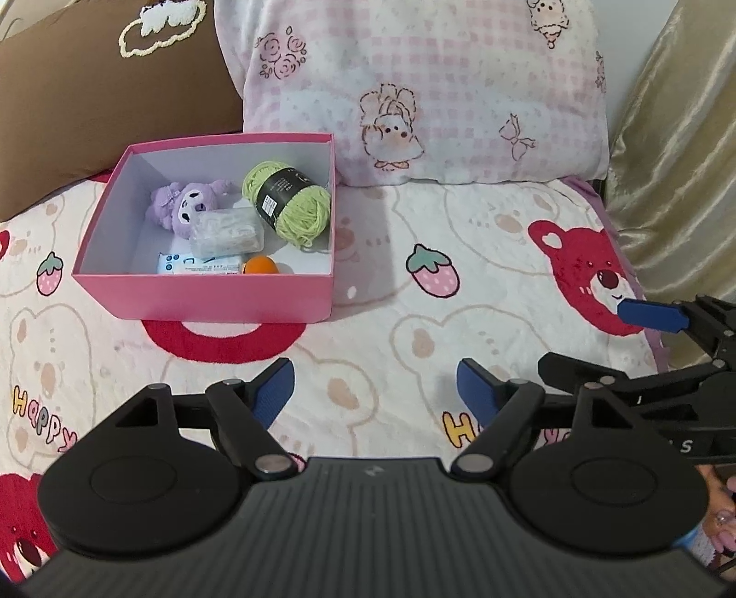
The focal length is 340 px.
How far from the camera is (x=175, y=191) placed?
1.322ft

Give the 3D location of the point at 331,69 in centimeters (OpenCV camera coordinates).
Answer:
(-5.3, -28.4, 39.0)

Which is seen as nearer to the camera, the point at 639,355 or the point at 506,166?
the point at 639,355

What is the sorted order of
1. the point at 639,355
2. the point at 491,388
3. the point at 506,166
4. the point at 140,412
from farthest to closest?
the point at 506,166 > the point at 639,355 > the point at 491,388 > the point at 140,412

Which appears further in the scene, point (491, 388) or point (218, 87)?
point (218, 87)

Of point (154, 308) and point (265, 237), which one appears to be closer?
point (154, 308)

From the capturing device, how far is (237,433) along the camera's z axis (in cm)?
7.0

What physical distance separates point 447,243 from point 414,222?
0.179 ft

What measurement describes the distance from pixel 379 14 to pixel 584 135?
1.323ft

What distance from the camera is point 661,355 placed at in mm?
404

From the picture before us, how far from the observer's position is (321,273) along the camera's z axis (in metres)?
0.422

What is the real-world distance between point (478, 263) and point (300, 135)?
288 mm

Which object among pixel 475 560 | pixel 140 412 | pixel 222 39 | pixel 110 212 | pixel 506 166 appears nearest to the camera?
pixel 475 560

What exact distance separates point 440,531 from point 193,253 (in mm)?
403

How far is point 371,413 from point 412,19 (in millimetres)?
510

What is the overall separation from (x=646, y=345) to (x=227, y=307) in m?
0.600

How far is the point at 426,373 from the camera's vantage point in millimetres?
369

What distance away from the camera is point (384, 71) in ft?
1.372

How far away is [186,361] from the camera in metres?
0.336

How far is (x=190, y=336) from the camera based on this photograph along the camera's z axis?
0.354m

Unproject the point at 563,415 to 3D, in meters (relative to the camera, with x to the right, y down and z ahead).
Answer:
(0.056, 0.038, 0.083)

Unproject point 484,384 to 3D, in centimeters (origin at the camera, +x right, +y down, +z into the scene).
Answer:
(3.9, 3.5, 11.2)

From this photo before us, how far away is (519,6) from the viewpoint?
369mm
